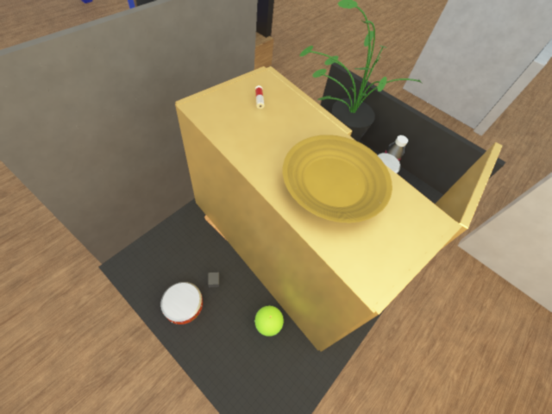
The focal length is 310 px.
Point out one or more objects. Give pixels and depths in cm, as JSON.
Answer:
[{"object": "can", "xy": [181, 303], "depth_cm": 65.2}, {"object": "plate", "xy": [337, 178], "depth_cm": 49.8}]

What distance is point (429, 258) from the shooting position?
1.441 ft

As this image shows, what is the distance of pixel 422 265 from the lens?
432mm

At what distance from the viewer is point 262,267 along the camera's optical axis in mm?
663

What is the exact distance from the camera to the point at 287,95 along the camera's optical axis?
60.8 cm

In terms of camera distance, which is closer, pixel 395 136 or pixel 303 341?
pixel 303 341

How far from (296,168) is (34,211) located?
5.137 feet

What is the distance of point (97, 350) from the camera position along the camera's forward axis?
1.195 metres

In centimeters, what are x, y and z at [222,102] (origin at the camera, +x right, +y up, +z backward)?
(-10.2, 19.8, -57.6)

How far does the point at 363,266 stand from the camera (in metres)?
0.422

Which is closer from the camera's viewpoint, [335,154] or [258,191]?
[258,191]

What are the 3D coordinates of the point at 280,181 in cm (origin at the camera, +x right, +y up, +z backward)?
(0.8, 4.1, -48.8)

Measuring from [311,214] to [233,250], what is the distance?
0.361 metres

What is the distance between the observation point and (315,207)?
450 mm

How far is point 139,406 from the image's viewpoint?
1.112 meters

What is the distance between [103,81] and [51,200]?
0.386 meters

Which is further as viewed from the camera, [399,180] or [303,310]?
[303,310]

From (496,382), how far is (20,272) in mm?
2082
